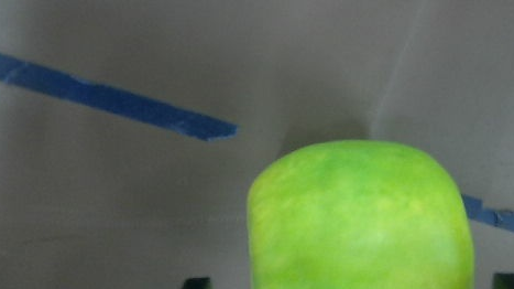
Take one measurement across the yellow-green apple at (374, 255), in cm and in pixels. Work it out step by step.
True size ≈ 7.2 cm
Edges: (250, 255), (473, 255)
Size in the image = 473 − 250 = 223 px
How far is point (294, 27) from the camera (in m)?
0.191
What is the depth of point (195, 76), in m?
0.192
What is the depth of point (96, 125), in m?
0.193
